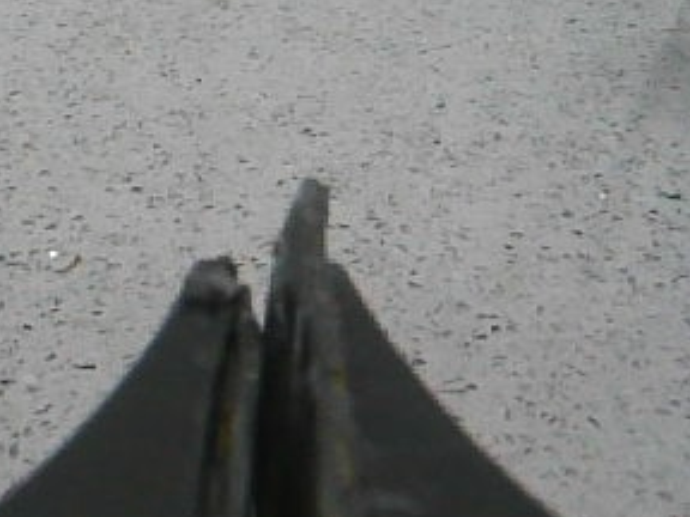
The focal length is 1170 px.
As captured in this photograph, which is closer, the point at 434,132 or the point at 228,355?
the point at 228,355

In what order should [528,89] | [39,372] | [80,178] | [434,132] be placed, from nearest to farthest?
1. [39,372]
2. [80,178]
3. [434,132]
4. [528,89]

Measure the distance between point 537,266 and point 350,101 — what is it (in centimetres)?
8.1

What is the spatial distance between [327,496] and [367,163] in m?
0.213

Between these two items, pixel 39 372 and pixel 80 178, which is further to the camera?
pixel 80 178

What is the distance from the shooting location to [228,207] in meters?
0.270

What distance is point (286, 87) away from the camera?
1.050 ft

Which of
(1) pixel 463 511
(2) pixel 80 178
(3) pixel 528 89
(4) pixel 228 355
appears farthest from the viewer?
(3) pixel 528 89

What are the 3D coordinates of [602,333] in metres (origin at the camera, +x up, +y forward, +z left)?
(-0.015, 0.246, -0.052)

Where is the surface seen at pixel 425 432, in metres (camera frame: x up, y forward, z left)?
(-0.012, 0.088, -0.006)

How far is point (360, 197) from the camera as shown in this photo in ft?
0.912

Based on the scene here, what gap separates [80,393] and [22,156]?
0.278 ft

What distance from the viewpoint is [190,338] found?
0.101 meters

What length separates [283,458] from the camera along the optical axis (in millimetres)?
102

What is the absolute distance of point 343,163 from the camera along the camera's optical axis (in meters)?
0.290

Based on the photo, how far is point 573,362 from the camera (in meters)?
0.237

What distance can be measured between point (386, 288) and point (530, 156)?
0.236 ft

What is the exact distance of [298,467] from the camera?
95mm

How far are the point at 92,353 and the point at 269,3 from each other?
173 millimetres

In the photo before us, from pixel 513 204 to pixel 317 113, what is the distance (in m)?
0.060

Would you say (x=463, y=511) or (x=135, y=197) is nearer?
(x=463, y=511)

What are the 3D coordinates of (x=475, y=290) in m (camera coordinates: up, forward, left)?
(-0.006, 0.253, -0.027)

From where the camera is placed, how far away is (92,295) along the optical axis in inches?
9.43
